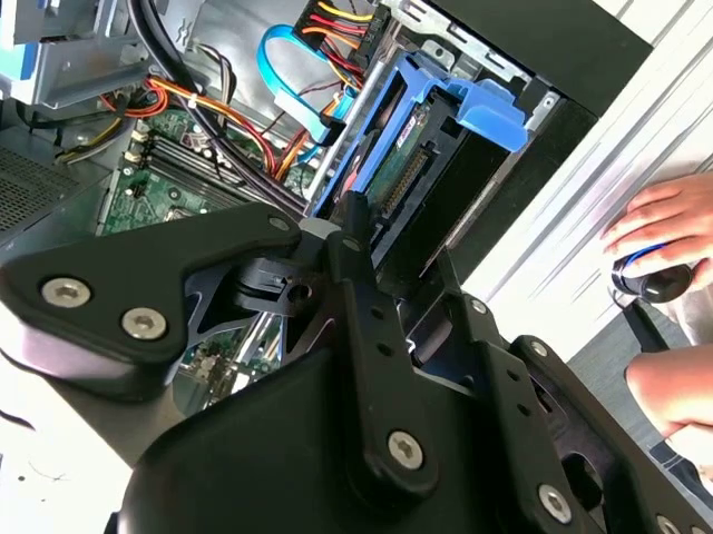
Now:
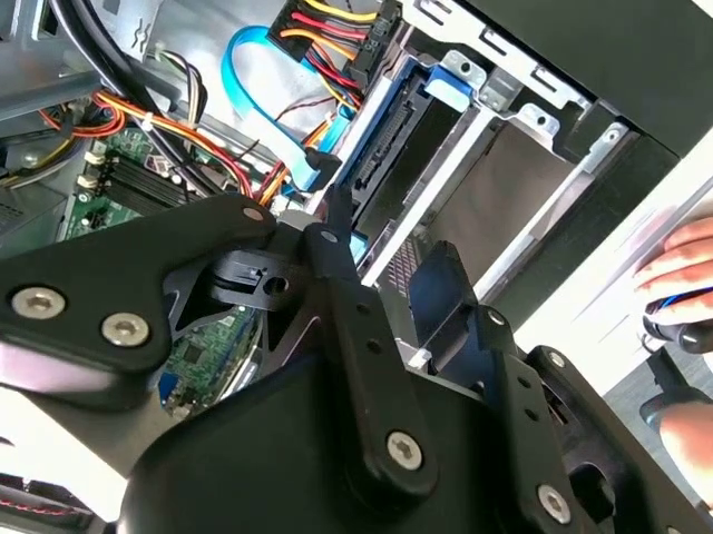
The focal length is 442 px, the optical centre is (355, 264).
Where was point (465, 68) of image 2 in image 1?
[438, 53]
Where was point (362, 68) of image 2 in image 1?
[363, 54]
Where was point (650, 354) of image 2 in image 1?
[621, 309]
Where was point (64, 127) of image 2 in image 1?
[119, 108]
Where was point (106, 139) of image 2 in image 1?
[148, 120]
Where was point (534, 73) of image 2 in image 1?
[487, 56]
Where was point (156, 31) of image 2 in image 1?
[195, 28]
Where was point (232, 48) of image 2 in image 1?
[265, 41]
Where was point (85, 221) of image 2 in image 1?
[128, 192]
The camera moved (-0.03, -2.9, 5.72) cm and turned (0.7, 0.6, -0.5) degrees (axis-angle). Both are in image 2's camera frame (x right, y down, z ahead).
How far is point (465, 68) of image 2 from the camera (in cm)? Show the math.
In image 1: (438, 53)
Lens distortion: small
Corrected for the turn = (438, 53) rotated by (-0.7, -0.6, 0.5) degrees = (435, 61)
Parallax in x = 435 - 465 = -30 px
Pixels from centre = 435 - 355 = 80 px
Depth = (focal length * move right - pixels from centre * move ahead) / parallax = (442 * (-0.03) - 80 * 5.72) / (-30) = (-13.26 - 457.6) / (-30) = -470.86 / (-30) = 15.7 cm
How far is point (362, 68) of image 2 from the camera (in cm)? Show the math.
In image 1: (363, 54)
Lens distortion: small
Corrected for the turn = (363, 54) rotated by (-0.7, -0.6, 0.5) degrees = (360, 61)
Parallax in y = 61 - 68 = -7 px, too small to triangulate
Estimated depth ~ 13.5 cm
